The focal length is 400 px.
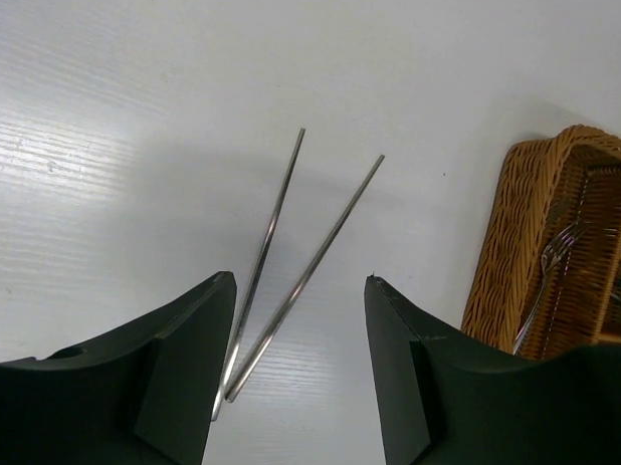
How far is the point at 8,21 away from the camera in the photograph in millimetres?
225

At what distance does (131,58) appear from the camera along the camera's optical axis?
0.25m

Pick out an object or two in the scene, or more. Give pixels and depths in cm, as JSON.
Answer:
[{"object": "fork", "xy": [554, 259], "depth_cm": 41.7}, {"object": "sticks", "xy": [305, 277], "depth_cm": 31.5}]

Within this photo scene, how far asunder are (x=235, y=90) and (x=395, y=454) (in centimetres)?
25.0

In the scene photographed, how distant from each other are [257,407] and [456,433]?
0.28 metres

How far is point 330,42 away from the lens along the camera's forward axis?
0.30 metres

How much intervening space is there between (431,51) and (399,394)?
324 millimetres

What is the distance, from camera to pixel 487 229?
387mm

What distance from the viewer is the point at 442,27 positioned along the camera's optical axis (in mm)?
339

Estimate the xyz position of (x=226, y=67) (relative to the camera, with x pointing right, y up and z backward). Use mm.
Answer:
(-58, 114, -274)

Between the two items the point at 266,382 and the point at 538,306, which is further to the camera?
the point at 538,306

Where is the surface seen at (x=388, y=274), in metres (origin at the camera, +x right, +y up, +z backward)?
(0.069, -0.037, -0.349)

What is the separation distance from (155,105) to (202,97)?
1.24 inches

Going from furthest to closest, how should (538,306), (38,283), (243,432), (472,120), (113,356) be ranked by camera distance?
1. (538,306)
2. (472,120)
3. (243,432)
4. (38,283)
5. (113,356)

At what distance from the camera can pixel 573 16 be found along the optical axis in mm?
397

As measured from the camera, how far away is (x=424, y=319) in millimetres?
97

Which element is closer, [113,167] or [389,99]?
[113,167]

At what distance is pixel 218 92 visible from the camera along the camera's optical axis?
0.27m
